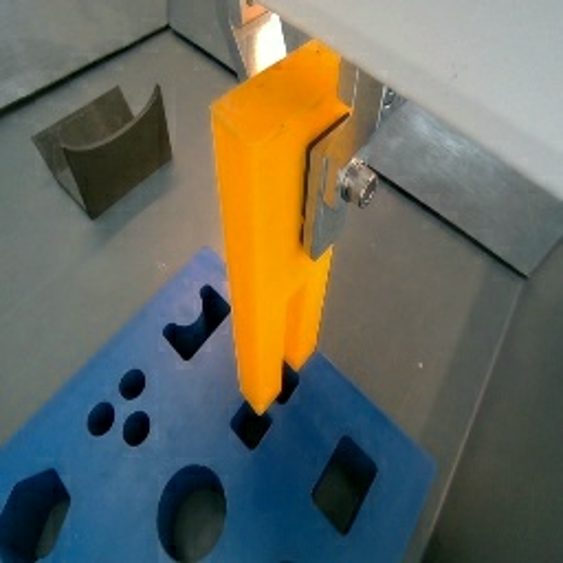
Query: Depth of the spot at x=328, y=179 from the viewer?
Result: 12.0 cm.
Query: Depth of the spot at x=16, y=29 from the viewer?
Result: 48.5 cm.
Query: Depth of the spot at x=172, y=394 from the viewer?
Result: 25.0 cm.
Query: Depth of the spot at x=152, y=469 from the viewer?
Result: 22.5 cm.
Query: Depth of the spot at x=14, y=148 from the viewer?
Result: 45.0 cm.
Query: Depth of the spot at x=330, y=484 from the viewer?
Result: 26.9 cm.
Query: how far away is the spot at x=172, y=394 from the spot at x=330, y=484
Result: 13.3 cm.
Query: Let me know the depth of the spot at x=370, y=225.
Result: 40.6 cm.
